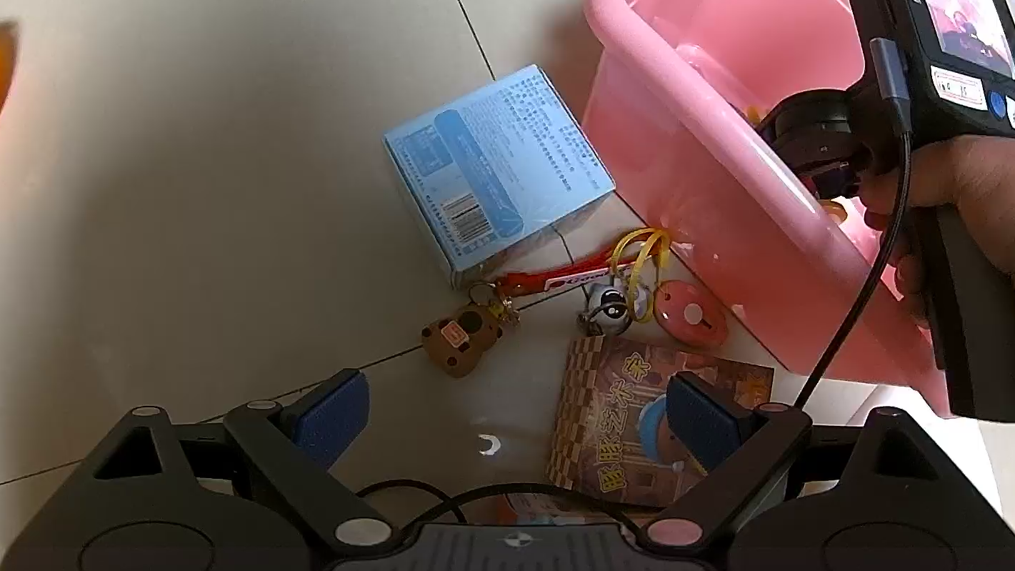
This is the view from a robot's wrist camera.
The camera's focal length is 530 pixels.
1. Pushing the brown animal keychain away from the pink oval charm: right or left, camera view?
left
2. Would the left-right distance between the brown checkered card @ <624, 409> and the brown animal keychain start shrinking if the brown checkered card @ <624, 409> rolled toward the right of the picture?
no
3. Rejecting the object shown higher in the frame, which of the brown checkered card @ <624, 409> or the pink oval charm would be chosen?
the brown checkered card
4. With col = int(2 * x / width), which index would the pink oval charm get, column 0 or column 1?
column 1
